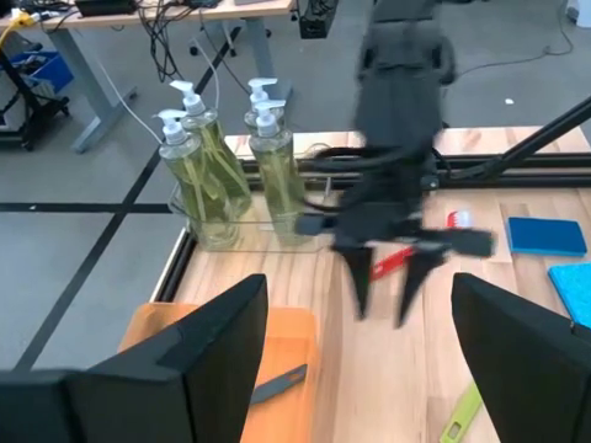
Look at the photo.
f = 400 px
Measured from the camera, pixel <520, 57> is 103 inches away.
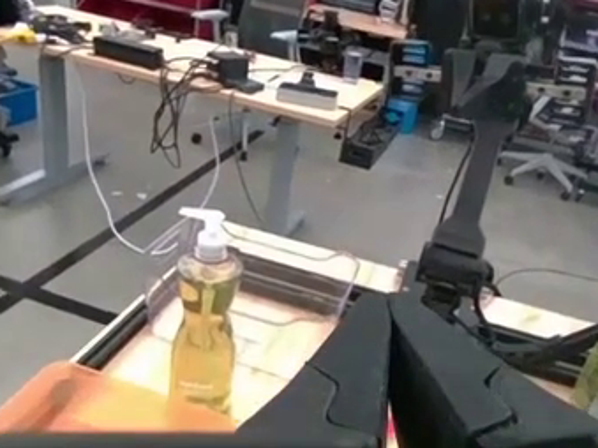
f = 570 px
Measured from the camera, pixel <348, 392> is 3 inches away.
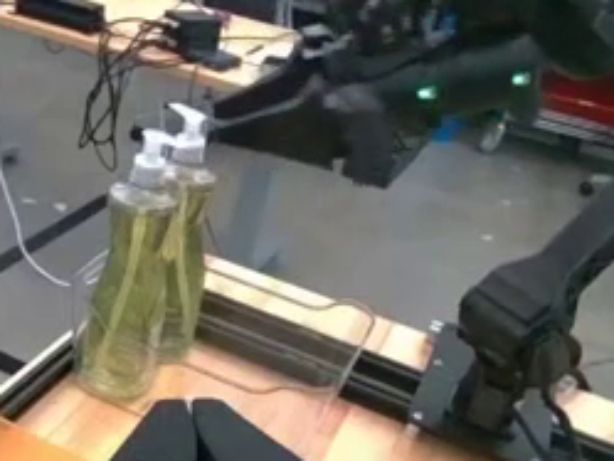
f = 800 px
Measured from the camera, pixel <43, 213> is 112 inches away.
